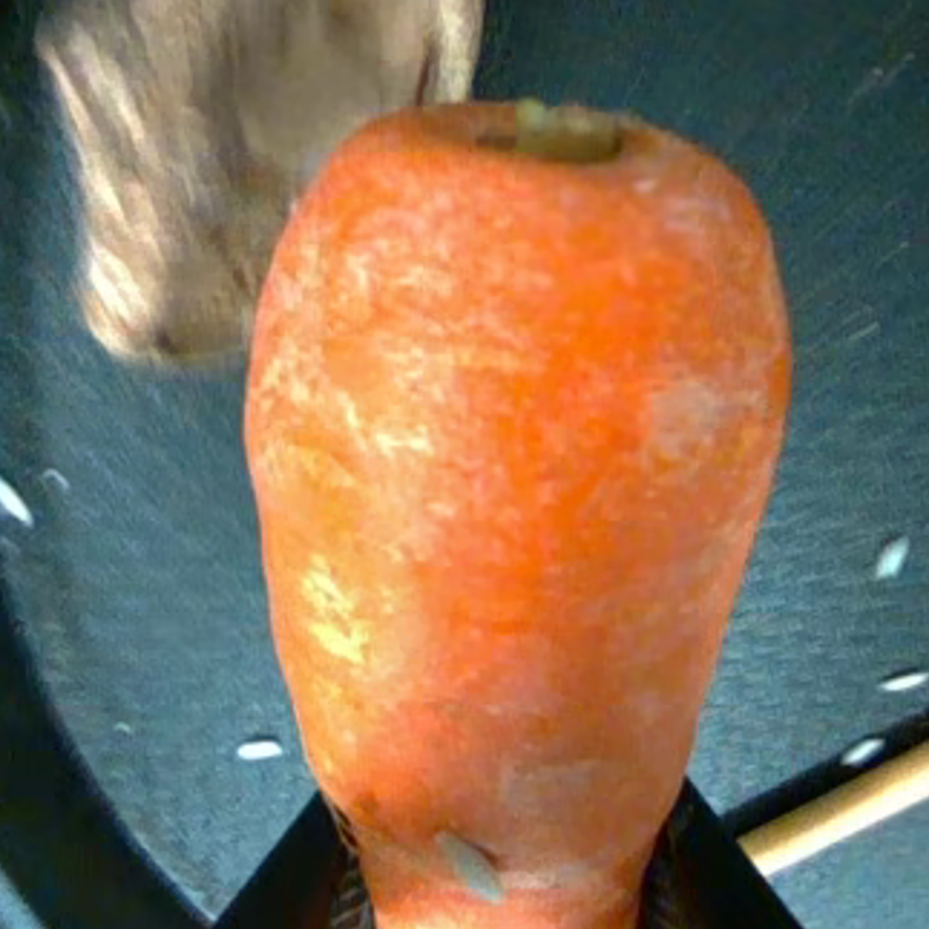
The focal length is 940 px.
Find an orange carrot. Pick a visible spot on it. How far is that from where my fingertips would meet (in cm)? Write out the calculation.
Where the fingertips would meet: at (513, 818), depth ≈ 9.5 cm
Orange carrot: at (519, 386), depth ≈ 5.6 cm
Forward = object depth - fingertip depth = 5.6 - 9.5 = -3.9 cm
Right of the fingertips ≈ 0.1 cm
Down from the fingertips ≈ -4.0 cm
Straight-line distance = √(forward² + right² + down²) = √((-3.9)² + 0.1² + (-4.0)²) = 5.6 cm
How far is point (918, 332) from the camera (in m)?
0.130
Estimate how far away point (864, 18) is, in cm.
11.0
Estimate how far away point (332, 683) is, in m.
0.069
